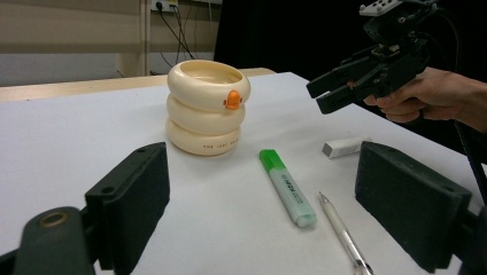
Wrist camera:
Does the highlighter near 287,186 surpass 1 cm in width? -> Yes
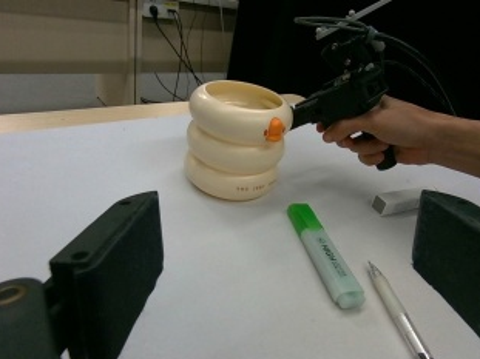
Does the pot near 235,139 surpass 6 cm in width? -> Yes
